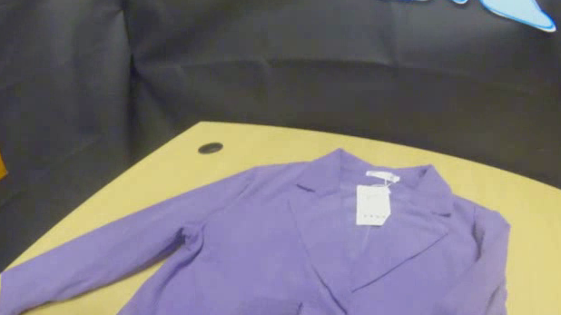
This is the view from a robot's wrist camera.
the white tag at 372,204 distance from lens	377 mm.
the purple jacket at 293,275 depth (from camera)	273 mm.
the spot at 427,161 depth value	495 mm.
the spot at 100,233 z-depth	308 mm.
camera depth of the spot at 273,271	278 mm.
